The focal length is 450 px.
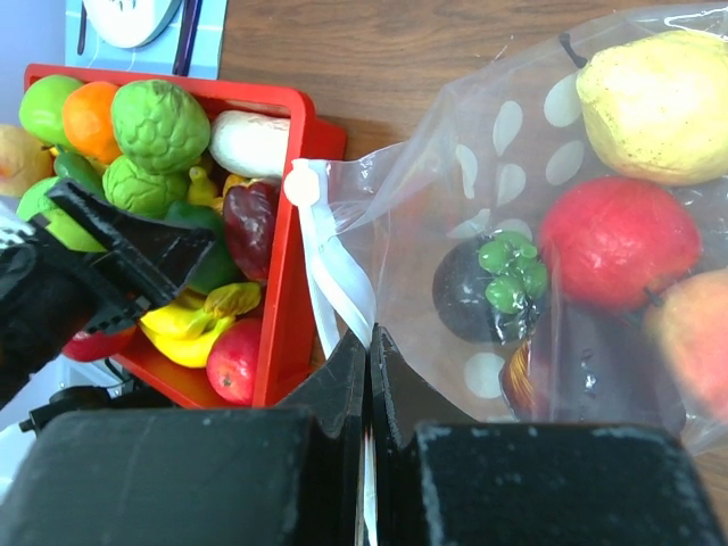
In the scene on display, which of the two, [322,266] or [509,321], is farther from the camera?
[509,321]

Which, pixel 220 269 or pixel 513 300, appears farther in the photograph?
pixel 220 269

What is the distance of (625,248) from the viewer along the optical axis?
22.7 cm

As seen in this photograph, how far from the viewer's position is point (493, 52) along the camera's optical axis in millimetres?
311

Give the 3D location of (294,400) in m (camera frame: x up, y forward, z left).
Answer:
(-0.023, 0.086, 0.015)

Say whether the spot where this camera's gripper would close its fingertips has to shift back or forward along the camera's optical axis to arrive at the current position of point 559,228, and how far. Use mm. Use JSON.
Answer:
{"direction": "forward", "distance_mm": 104}

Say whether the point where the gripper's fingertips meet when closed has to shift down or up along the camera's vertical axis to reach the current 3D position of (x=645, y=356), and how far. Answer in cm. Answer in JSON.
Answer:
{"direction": "down", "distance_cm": 2.3}

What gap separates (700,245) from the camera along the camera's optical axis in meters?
0.226

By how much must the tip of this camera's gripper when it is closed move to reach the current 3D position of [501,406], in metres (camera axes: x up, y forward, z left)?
(-0.057, 0.115, -0.077)

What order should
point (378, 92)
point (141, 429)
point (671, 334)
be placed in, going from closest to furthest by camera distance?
point (141, 429) < point (671, 334) < point (378, 92)

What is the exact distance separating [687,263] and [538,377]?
9.9 centimetres

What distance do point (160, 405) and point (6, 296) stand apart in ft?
0.963

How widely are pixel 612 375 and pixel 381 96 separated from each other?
26.4 cm

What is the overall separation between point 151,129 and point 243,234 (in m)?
0.103

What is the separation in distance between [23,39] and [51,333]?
51.6 centimetres

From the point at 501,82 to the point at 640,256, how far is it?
0.155 meters

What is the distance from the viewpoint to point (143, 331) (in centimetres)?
46.4

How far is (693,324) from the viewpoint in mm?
223

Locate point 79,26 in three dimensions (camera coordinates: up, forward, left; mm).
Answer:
(330, 577, 384)

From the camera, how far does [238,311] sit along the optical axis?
41.4 centimetres

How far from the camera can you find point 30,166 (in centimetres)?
48.2

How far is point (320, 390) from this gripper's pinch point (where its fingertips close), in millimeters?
60

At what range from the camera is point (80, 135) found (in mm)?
399

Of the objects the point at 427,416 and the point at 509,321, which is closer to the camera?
the point at 427,416

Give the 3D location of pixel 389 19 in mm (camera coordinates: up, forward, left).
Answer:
(205, 349, -13)

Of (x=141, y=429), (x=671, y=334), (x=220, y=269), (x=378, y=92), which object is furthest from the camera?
(x=220, y=269)

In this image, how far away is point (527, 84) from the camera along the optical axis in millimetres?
294
